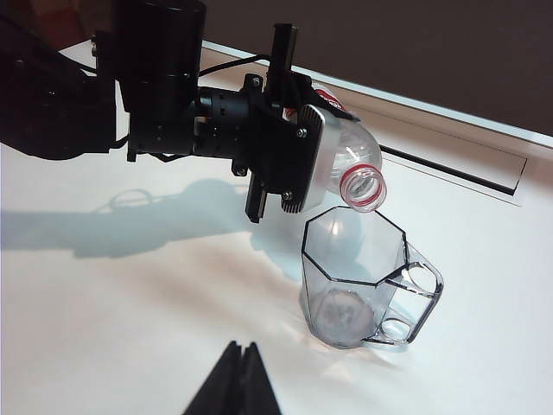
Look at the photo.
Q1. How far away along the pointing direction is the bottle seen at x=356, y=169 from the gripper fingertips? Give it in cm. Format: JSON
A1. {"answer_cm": 18.5}

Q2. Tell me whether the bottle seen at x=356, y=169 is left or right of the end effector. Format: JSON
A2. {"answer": "right"}

